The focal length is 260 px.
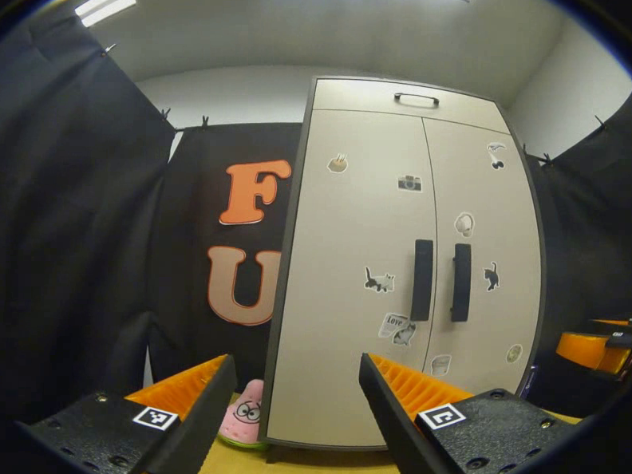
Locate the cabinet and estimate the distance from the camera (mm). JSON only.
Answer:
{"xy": [402, 262], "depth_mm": 405}

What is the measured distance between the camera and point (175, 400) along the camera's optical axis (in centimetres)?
7.8

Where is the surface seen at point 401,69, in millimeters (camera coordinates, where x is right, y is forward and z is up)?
(794, 1698, 1653)

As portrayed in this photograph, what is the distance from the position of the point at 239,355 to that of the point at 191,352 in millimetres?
206

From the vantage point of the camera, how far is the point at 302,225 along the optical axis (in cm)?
43.3

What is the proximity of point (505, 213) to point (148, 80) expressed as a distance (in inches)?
119.44

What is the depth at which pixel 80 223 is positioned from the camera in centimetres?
51.3

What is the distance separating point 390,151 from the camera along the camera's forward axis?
1.528 feet

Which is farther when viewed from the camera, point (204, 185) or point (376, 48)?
point (376, 48)

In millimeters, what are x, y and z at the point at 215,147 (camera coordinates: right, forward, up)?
(-444, 1017, 459)

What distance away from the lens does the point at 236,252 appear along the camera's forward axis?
0.889 metres

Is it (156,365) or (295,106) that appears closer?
(156,365)

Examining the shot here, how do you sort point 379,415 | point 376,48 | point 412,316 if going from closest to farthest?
point 379,415 → point 412,316 → point 376,48

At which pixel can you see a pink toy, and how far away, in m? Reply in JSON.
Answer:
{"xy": [244, 423], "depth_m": 0.410}

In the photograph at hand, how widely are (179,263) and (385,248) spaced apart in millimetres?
796

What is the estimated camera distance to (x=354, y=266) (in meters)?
0.409

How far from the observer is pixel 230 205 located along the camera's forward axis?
0.932 meters

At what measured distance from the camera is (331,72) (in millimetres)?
1726

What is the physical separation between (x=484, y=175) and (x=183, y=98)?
88.86 inches
